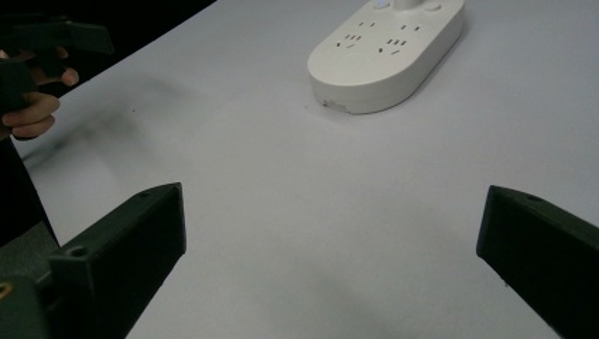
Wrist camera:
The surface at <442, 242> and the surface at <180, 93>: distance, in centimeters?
Roughly 33.5 centimeters in a straight line.
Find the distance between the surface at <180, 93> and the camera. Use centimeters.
It's about 37.7 centimeters away.
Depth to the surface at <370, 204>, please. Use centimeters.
Somewhere near 20.0 centimeters.
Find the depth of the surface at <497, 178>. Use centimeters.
I'd estimate 18.5 centimeters.
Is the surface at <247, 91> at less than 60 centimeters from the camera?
Yes
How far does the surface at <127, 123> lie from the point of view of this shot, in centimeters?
Around 36.6 centimeters.
